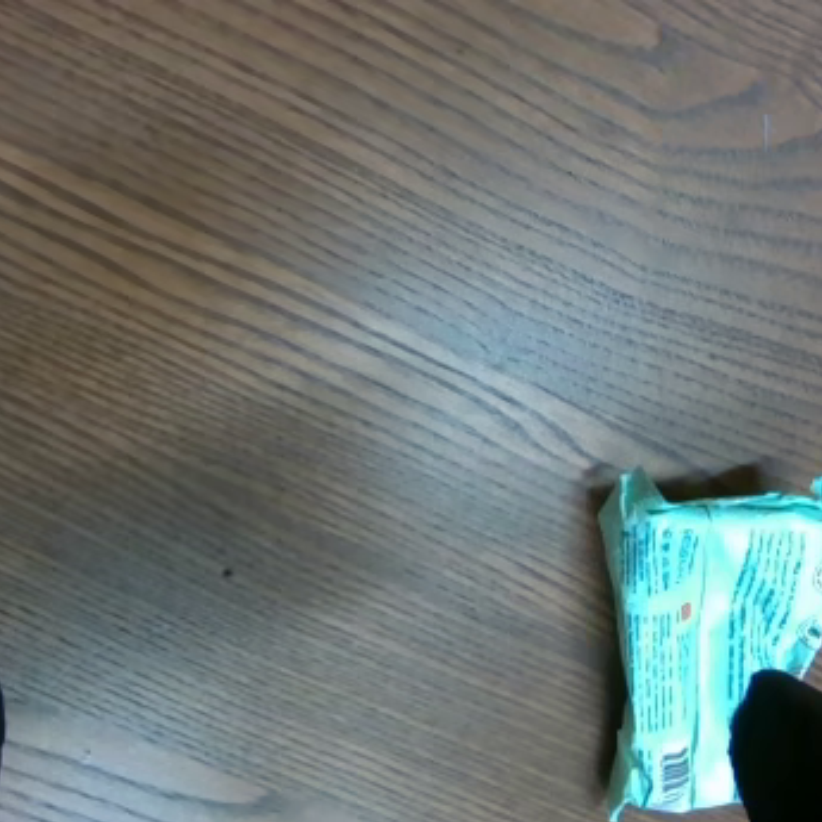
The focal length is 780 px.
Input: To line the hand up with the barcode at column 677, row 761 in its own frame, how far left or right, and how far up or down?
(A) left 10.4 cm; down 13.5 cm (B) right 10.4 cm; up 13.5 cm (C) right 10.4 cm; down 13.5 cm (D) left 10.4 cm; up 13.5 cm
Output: (C) right 10.4 cm; down 13.5 cm
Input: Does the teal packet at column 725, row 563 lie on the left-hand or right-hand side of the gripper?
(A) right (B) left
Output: (A) right
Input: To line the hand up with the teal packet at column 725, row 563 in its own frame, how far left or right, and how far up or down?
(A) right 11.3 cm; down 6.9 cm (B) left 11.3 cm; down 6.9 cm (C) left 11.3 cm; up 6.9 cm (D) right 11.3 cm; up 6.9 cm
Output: (A) right 11.3 cm; down 6.9 cm
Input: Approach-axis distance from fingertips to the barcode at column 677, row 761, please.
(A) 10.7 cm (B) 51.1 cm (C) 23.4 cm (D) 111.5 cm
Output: (A) 10.7 cm
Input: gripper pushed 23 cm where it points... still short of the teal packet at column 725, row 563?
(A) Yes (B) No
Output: (B) No
